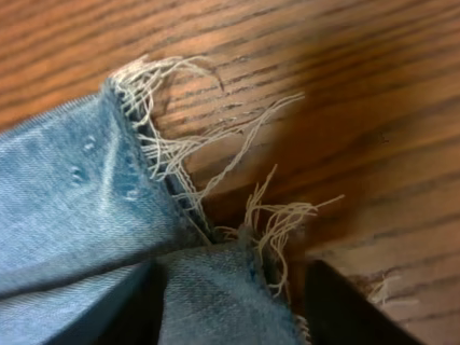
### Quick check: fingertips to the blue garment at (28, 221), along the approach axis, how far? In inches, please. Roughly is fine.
1

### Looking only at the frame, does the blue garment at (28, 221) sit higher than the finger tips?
yes

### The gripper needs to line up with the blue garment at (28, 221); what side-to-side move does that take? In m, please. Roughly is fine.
0.07 left

